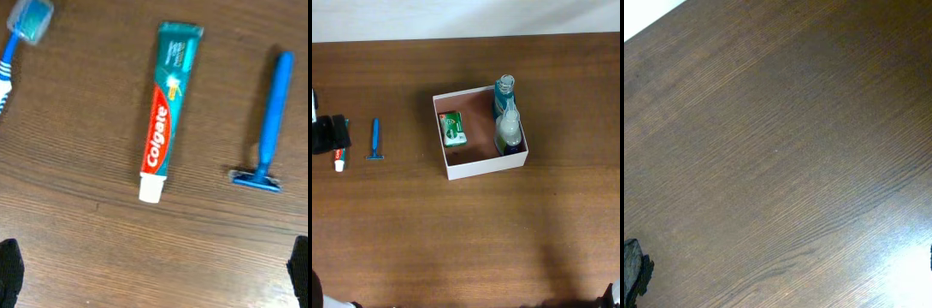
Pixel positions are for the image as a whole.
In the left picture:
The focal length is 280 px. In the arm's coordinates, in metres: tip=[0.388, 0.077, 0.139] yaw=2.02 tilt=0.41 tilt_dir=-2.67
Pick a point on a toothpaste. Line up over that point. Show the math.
Toothpaste: at (162, 119)
Where the gripper would land: (158, 189)
Offset right in the picture ≈ 0.003 m
Offset up in the picture ≈ 0.054 m
Picture right, in the arm's axes = (cos(yaw), sin(yaw)) = (cos(2.02), sin(2.02)) = (-0.434, 0.901)
Picture up, in the arm's axes = (-sin(yaw), cos(yaw)) = (-0.901, -0.434)
Move = offset right × picture right + offset up × picture up = 0.003 × (-0.434, 0.901) + 0.054 × (-0.901, -0.434) = (-0.050, -0.021) m
New position = tip + move = (0.388, 0.077) + (-0.050, -0.021) = (0.338, 0.056) m
Length of the move = √((-0.050)² + (-0.021)²) = 0.054 m
Lined up already (within 0.02 m)? 0.054 ≥ 0.02, so no
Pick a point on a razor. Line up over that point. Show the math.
Razor: at (267, 119)
Where the gripper would land: (158, 189)
Offset right in the picture ≈ 0.087 m
Offset up in the picture ≈ 0.057 m
Picture right, in the arm's axes = (cos(yaw), sin(yaw)) = (cos(2.02), sin(2.02)) = (-0.434, 0.901)
Picture up, in the arm's axes = (-sin(yaw), cos(yaw)) = (-0.901, -0.434)
Move = offset right × picture right + offset up × picture up = 0.087 × (-0.434, 0.901) + 0.057 × (-0.901, -0.434) = (-0.089, 0.054) m
New position = tip + move = (0.388, 0.077) + (-0.089, 0.054) = (0.299, 0.131) m
Length of the move = √((-0.089)² + 0.054²) = 0.104 m
Lined up already (within 0.02 m)? 0.104 ≥ 0.02, so no
